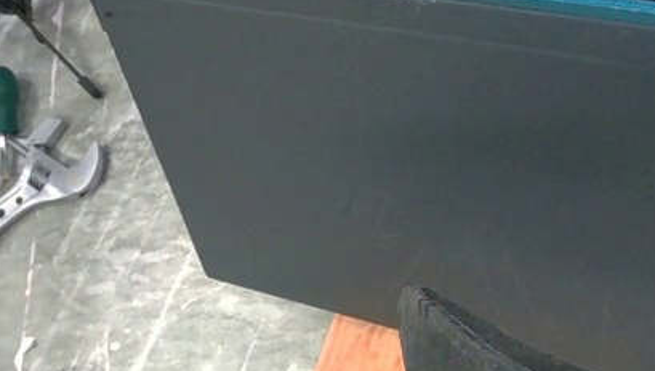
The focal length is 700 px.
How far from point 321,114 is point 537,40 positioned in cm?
9.6

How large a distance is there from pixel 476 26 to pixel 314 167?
0.122 metres

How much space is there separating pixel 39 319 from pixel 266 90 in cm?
35.7

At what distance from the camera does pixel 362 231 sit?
378 mm

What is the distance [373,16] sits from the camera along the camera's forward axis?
0.815 ft

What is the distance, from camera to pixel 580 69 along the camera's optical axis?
0.245 m

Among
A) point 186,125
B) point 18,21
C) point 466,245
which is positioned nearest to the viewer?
point 186,125

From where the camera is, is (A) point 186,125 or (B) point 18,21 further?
(B) point 18,21

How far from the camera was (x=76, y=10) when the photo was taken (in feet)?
1.953

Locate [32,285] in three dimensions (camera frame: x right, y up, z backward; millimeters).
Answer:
(-247, -84, -550)

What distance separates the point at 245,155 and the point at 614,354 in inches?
9.23

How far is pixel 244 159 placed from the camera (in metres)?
0.351

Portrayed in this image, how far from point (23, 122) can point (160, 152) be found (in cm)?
28.2

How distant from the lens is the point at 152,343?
525mm

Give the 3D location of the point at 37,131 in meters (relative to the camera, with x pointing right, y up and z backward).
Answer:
(-0.247, 0.046, -0.563)

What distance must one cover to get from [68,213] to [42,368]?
130 millimetres

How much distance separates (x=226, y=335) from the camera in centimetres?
51.9

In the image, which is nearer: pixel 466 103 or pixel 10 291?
pixel 466 103

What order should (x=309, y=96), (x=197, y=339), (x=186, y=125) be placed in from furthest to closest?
(x=197, y=339) → (x=186, y=125) → (x=309, y=96)

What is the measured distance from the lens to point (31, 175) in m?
0.555

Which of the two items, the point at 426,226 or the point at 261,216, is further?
the point at 261,216

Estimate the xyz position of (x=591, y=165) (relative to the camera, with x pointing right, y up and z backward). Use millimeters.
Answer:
(99, 7, -283)

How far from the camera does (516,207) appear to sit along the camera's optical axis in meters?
0.320
